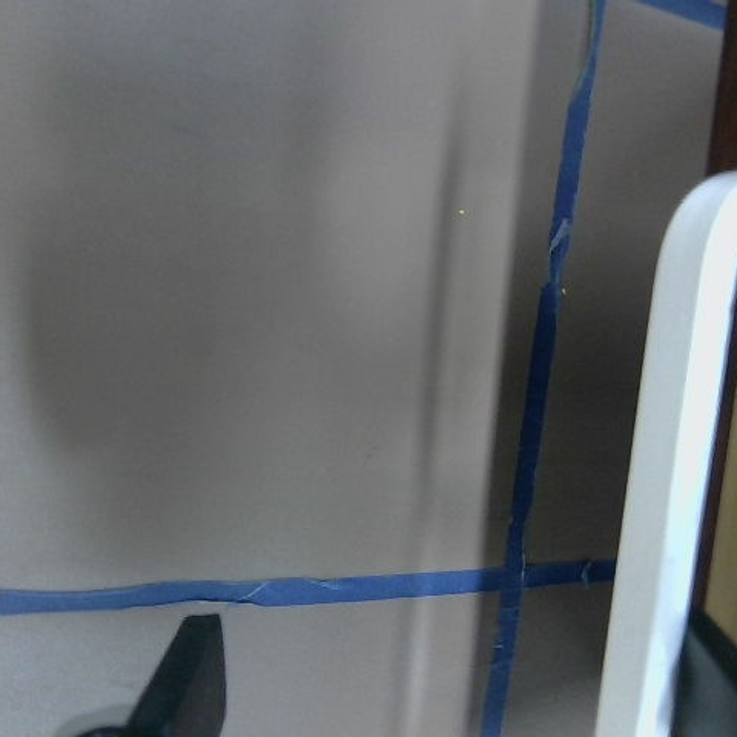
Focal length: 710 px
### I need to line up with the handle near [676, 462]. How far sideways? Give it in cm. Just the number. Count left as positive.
-4.3

